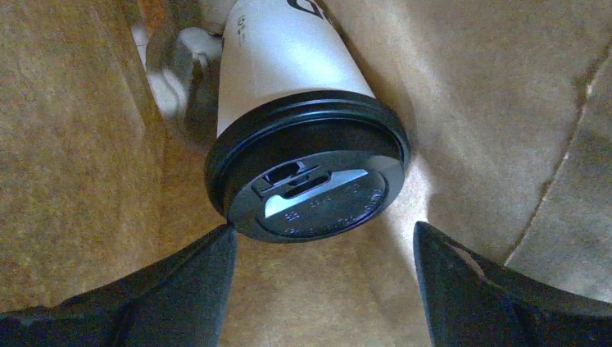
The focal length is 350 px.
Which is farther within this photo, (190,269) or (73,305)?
(190,269)

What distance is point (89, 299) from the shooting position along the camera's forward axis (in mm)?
76

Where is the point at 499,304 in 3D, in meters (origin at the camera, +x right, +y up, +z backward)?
(0.039, -0.027, -0.069)

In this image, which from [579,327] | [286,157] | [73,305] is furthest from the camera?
[286,157]

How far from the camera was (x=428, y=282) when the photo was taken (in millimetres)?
117

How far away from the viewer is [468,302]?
0.08m

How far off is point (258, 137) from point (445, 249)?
0.269 feet

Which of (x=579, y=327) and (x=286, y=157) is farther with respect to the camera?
(x=286, y=157)

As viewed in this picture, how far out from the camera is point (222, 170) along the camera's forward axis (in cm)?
15.0

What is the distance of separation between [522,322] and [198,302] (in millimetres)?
84

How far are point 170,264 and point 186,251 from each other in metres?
0.01

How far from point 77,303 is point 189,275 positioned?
0.03 metres

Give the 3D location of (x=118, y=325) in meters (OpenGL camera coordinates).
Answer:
(-0.034, -0.028, -0.066)

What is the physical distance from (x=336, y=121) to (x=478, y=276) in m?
0.08

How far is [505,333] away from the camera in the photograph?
0.07 meters

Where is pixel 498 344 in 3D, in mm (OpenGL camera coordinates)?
(40, -35, -69)

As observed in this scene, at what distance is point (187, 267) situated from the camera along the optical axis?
9.8 cm

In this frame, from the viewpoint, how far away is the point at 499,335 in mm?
69

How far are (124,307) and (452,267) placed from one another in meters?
0.08

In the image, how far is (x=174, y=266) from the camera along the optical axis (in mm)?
97

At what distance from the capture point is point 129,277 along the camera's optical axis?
0.09 meters

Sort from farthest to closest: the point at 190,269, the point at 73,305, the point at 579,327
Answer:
the point at 190,269 > the point at 73,305 > the point at 579,327
